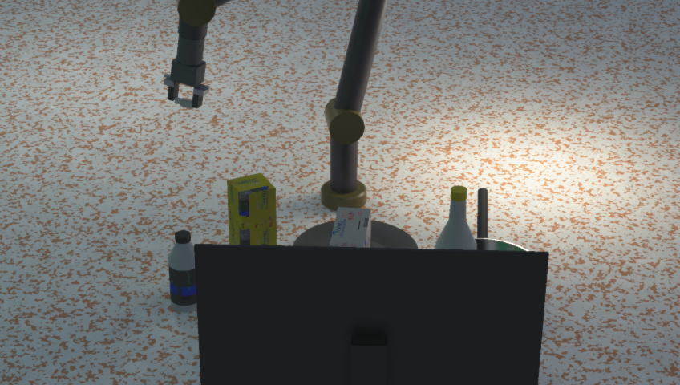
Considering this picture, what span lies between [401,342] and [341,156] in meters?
0.933

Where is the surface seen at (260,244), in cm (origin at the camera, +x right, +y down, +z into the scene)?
(-15.8, 10.2, 287.6)

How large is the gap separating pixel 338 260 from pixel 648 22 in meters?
2.246

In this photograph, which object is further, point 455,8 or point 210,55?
point 455,8

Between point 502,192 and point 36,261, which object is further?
point 502,192

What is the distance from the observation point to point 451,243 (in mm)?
2645

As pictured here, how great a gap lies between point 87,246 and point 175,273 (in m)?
0.334

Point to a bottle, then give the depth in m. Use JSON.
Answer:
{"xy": [182, 273], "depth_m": 2.771}

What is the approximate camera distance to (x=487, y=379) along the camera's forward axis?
2276 mm

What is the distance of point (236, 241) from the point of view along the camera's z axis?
2.889 m

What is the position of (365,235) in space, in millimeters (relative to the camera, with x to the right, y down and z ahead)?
(46, 78, 2658)

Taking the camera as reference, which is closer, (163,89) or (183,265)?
(183,265)

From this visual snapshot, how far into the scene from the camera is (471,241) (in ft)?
8.716

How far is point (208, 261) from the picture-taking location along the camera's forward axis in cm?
219.1

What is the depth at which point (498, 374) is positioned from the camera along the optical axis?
2.271m

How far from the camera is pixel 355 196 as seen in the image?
10.360 ft

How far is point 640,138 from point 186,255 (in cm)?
127.5

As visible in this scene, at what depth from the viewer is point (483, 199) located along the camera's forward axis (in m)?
3.078
